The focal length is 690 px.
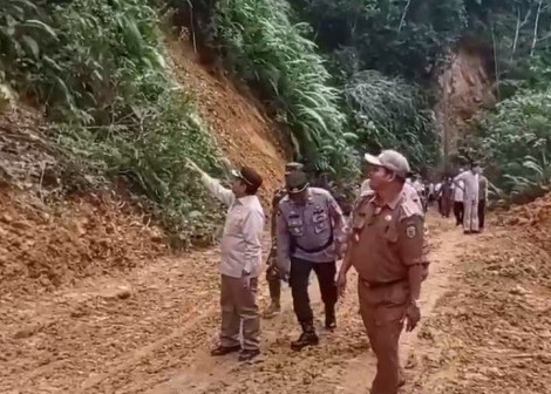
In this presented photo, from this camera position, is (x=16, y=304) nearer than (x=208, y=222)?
Yes

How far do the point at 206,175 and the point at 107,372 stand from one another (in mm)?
5068

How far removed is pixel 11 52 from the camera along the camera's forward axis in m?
8.78

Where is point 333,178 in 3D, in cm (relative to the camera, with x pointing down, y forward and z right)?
(-41, 1569, 133)

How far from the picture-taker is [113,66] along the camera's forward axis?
33.0ft

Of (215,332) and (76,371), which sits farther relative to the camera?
(215,332)

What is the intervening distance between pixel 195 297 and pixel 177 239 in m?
1.85

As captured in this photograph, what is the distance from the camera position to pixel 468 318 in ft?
21.9

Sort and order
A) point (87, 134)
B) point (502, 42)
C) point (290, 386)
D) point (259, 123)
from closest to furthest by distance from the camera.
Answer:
point (290, 386) < point (87, 134) < point (259, 123) < point (502, 42)

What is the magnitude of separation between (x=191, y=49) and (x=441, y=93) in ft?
41.8

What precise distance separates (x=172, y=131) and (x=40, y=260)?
3.57 metres

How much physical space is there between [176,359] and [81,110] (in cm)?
475

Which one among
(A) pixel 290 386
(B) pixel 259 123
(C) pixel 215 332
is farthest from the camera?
(B) pixel 259 123

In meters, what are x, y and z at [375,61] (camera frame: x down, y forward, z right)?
(-4.39, 22.29, 3.25)

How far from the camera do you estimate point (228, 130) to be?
1334 centimetres

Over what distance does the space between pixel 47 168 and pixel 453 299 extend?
4772 mm

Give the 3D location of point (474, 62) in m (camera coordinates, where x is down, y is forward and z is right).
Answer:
(-5.40, 27.57, 7.99)

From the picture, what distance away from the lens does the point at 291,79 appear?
15.5 m

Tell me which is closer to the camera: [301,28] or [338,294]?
[338,294]

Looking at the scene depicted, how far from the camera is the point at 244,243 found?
543 centimetres

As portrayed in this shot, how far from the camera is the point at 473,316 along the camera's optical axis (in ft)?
22.1

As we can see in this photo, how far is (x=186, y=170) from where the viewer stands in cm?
1005

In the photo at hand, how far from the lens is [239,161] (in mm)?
12854
